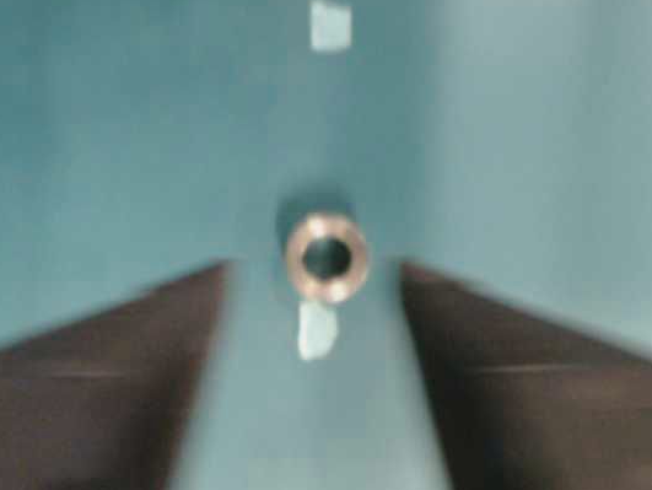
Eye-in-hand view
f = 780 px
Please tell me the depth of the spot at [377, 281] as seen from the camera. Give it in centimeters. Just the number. 22.2
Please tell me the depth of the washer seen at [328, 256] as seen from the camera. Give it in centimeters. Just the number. 21.9
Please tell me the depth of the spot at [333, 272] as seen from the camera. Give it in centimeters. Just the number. 22.0
